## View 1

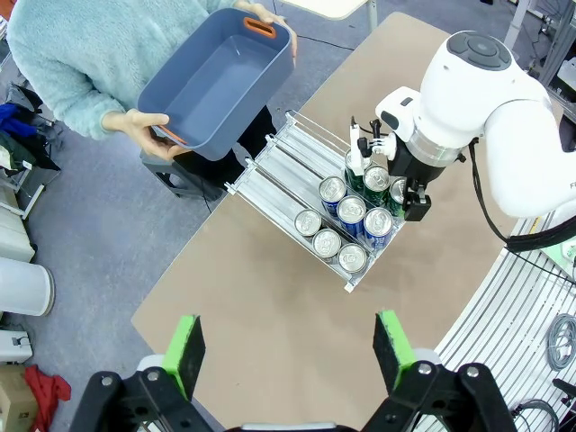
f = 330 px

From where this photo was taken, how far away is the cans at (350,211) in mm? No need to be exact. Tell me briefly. 560 millimeters or so.
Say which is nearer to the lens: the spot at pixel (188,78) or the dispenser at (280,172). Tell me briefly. Going with the spot at pixel (188,78).
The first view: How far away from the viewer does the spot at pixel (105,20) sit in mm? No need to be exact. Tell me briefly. Looks like 473 millimeters.
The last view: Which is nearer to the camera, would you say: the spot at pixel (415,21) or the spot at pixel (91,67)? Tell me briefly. the spot at pixel (91,67)
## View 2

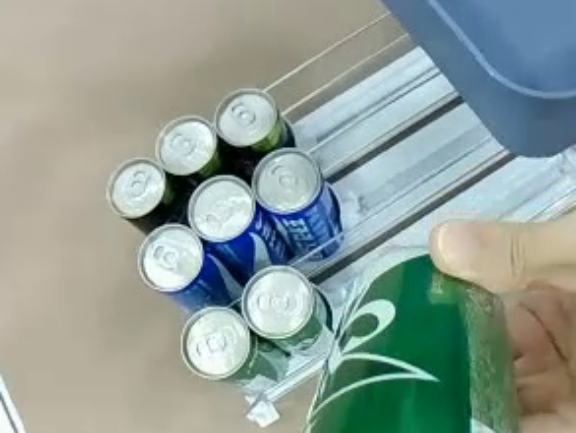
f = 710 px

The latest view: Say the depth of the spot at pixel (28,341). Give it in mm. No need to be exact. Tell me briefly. About 684 millimeters.
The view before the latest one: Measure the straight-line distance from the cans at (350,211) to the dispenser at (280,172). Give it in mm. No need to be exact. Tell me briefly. 260 millimeters or so.
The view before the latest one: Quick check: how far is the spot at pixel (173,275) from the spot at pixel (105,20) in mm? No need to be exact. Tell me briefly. Estimated: 607 millimeters.
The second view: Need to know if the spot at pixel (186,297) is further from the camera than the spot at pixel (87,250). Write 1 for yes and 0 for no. 0
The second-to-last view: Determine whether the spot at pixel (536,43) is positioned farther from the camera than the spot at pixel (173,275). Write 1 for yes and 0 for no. 1
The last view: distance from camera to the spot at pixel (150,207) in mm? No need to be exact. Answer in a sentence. The depth is 555 millimeters.
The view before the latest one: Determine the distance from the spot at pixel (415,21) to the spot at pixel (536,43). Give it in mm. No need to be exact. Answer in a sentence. That's roughly 1800 millimeters.
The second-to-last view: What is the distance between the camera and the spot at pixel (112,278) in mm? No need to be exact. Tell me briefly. Around 1816 millimeters.
